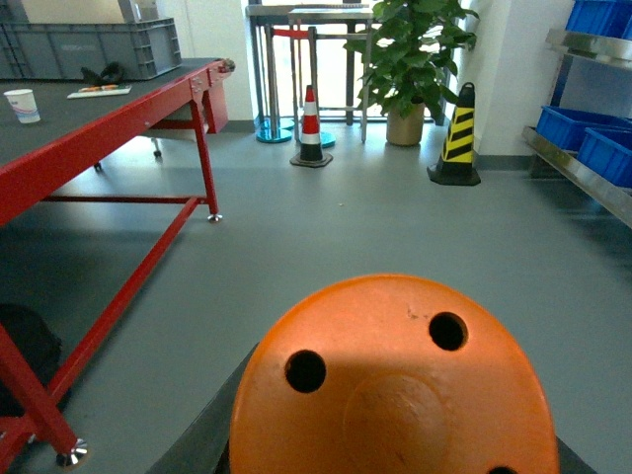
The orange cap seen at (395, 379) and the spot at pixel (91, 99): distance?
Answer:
About 172.4 cm apart.
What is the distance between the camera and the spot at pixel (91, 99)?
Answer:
Approximately 145.6 cm.
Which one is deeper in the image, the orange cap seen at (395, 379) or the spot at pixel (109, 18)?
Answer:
I think the spot at pixel (109, 18).
